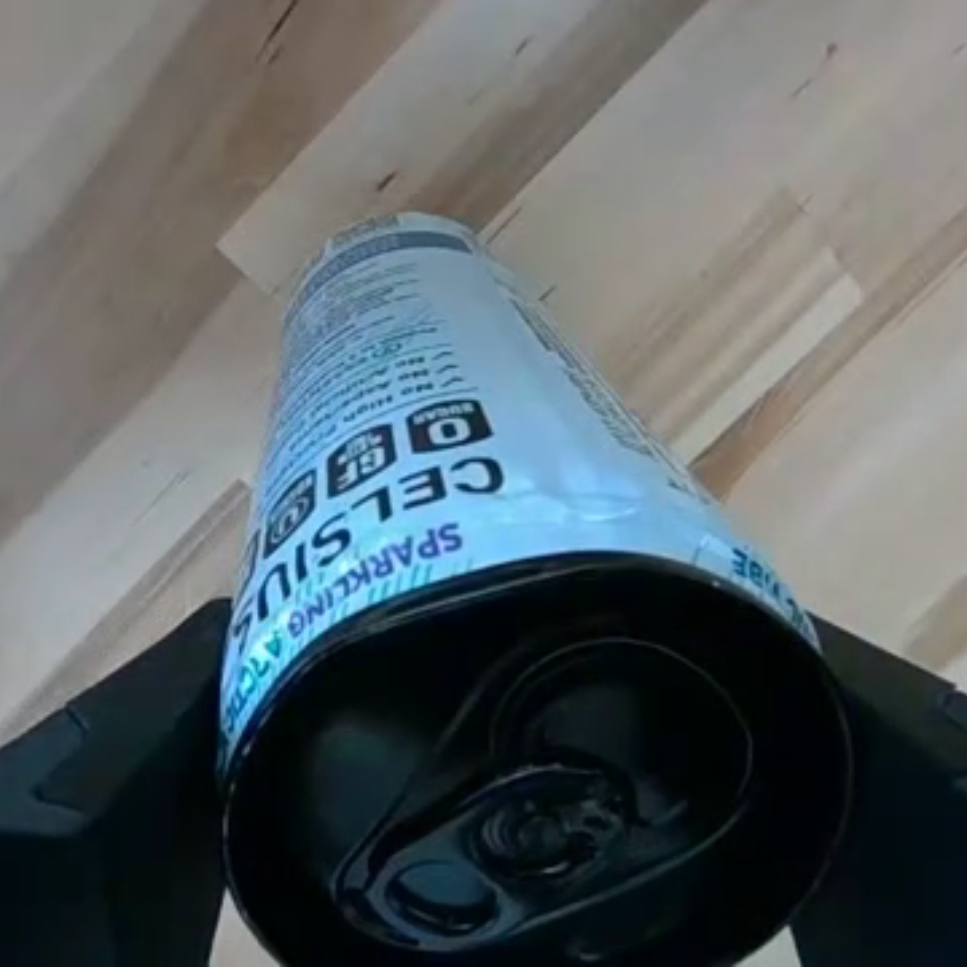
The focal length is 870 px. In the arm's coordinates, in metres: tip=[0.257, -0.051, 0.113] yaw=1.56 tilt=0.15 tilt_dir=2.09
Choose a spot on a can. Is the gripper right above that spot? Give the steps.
Can: pixel (538, 756)
Going straight down, the gripper lands at: (472, 642)
Offset right in the image ≈ -0.002 m
Offset up in the image ≈ 0.006 m, after correcting for the viewing angle (in raw pixels, the point is below the landing spot)
Image right, in the arm's axes = (cos(yaw), sin(yaw)) = (cos(1.56), sin(1.56)) = (0.011, 1.000)
Image up, in the arm's axes = (-sin(yaw), cos(yaw)) = (-1.000, 0.011)
Move = offset right * image right + offset up * image up = -0.002 * (0.011, 1.000) + 0.006 * (-1.000, 0.011) = (-0.006, -0.002) m
New position = tip + move = (0.257, -0.051) + (-0.006, -0.002) = (0.251, -0.053) m
Distance to move = sqrt((-0.006)^2 + (-0.002)^2) = 0.006 m
Lined up (within 0.02 m)? 0.006 < 0.02, so yes
